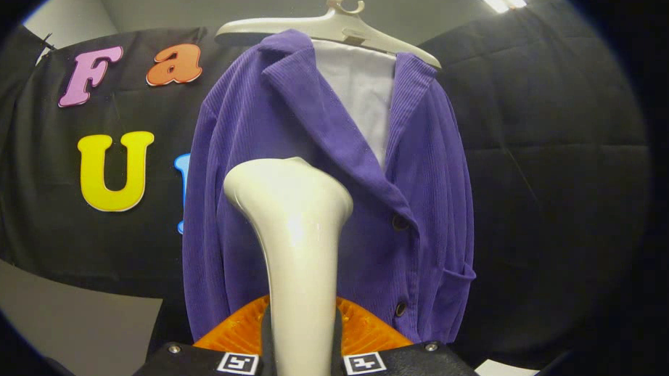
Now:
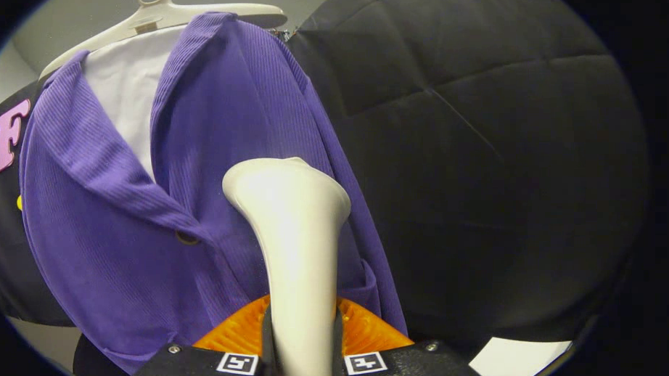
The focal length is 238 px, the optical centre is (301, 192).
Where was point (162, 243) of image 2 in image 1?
[383, 225]
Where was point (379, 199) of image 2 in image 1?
hidden
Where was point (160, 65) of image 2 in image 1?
[383, 88]
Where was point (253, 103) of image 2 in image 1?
[443, 146]
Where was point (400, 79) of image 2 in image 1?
[485, 133]
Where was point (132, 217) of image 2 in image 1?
[377, 206]
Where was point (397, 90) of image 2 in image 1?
[480, 141]
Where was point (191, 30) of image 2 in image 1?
[411, 71]
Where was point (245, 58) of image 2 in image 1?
[436, 108]
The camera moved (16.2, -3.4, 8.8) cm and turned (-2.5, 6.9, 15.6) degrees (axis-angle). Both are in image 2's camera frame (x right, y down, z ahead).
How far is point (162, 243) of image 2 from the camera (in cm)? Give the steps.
In image 1: (383, 225)
Lens distortion: too large to triangulate
Depth: about 14.8 cm
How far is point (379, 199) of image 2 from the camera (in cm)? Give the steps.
In image 1: hidden, so can't triangulate
Depth: about 68.2 cm
